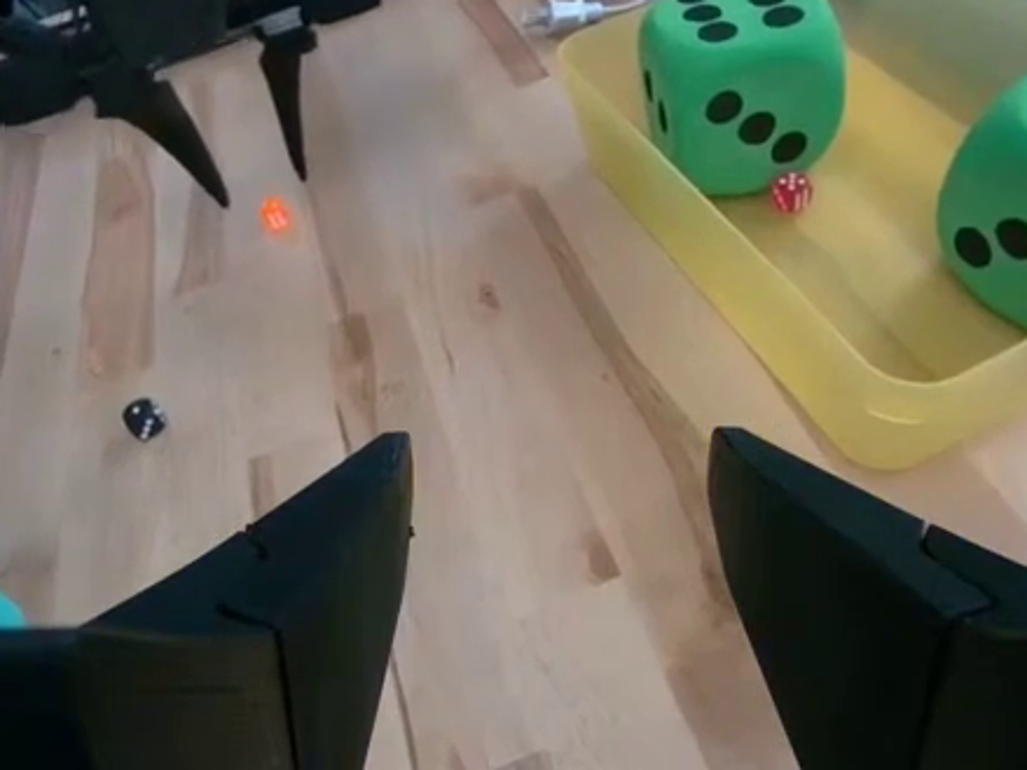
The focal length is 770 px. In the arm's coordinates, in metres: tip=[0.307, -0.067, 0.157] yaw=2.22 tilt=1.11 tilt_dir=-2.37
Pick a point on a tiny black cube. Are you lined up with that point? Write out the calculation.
Tiny black cube: at (143, 417)
Going straight down, the gripper lands at: (674, 766)
Gap right in the image ≈ -0.220 m
Gap up in the image ≈ 0.150 m
Image right, in the arm's axes = (cos(yaw), sin(yaw)) = (cos(2.22), sin(2.22)) = (-0.605, 0.797)
Image up, in the arm's axes = (-sin(yaw), cos(yaw)) = (-0.797, -0.605)
Move = gap right * image right + gap up * image up = -0.220 * (-0.605, 0.797) + 0.150 * (-0.797, -0.605) = (0.014, -0.266) m
New position = tip + move = (0.307, -0.067) + (0.014, -0.266) = (0.321, -0.333) m
Length of the move = sqrt(0.014^2 + (-0.266)^2) = 0.266 m
Lined up (within 0.02 m)? 0.266 >= 0.02, so no
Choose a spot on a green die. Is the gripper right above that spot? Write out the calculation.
Green die: at (740, 36)
Going straight down, the gripper lands at: (674, 766)
Gap right in the image ≈ 0.070 m
Gap up in the image ≈ 0.256 m
Image right, in the arm's axes = (cos(yaw), sin(yaw)) = (cos(2.22), sin(2.22)) = (-0.605, 0.797)
Image up, in the arm's axes = (-sin(yaw), cos(yaw)) = (-0.797, -0.605)
Move = gap right * image right + gap up * image up = 0.070 * (-0.605, 0.797) + 0.256 * (-0.797, -0.605) = (-0.246, -0.099) m
New position = tip + move = (0.307, -0.067) + (-0.246, -0.099) = (0.061, -0.166) m
Length of the move = sqrt((-0.246)^2 + (-0.099)^2) = 0.265 m
Lined up (within 0.02 m)? 0.265 >= 0.02, so no
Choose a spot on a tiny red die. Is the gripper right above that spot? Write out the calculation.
Tiny red die: at (794, 186)
Going straight down, the gripper lands at: (674, 766)
Gap right in the image ≈ 0.091 m
Gap up in the image ≈ 0.240 m
Image right, in the arm's axes = (cos(yaw), sin(yaw)) = (cos(2.22), sin(2.22)) = (-0.605, 0.797)
Image up, in the arm's axes = (-sin(yaw), cos(yaw)) = (-0.797, -0.605)
Move = gap right * image right + gap up * image up = 0.091 * (-0.605, 0.797) + 0.240 * (-0.797, -0.605) = (-0.246, -0.073) m
New position = tip + move = (0.307, -0.067) + (-0.246, -0.073) = (0.061, -0.140) m
Length of the move = sqrt((-0.246)^2 + (-0.073)^2) = 0.257 m
Lined up (within 0.02 m)? 0.257 >= 0.02, so no
